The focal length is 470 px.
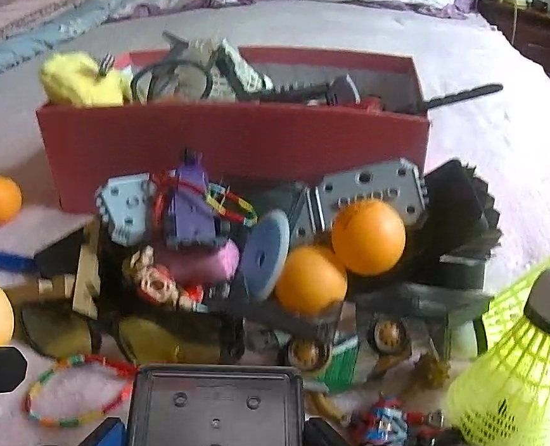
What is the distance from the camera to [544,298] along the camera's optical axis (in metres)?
0.17

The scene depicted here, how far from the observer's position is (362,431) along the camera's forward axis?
189mm

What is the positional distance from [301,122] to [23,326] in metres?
0.20

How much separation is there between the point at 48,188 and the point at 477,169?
1.302 feet

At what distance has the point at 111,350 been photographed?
0.768 ft

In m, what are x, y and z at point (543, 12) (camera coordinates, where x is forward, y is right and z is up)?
(1.442, 1.014, 0.836)

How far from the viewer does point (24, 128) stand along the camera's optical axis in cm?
55.8

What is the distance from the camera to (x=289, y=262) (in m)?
0.25

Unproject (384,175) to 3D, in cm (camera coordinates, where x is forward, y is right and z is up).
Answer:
(27.9, 6.6, 3.0)

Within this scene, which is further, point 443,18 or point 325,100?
point 443,18

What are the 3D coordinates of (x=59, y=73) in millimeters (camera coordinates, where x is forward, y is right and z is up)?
(311, -152, 117)

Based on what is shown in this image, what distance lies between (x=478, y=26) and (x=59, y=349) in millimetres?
1414

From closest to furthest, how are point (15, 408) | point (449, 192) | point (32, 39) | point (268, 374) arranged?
point (268, 374) → point (15, 408) → point (449, 192) → point (32, 39)

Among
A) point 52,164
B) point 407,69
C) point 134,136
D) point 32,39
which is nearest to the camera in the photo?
point 134,136

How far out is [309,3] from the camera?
4.661ft

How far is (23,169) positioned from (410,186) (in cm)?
38.0

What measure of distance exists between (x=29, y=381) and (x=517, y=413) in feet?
0.80

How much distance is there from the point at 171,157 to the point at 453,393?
0.738 ft

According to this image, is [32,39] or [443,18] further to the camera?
[443,18]

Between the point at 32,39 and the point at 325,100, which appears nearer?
the point at 325,100

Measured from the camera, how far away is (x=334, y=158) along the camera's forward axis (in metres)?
0.29

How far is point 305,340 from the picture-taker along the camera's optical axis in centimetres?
20.5

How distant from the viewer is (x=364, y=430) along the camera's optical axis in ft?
0.62
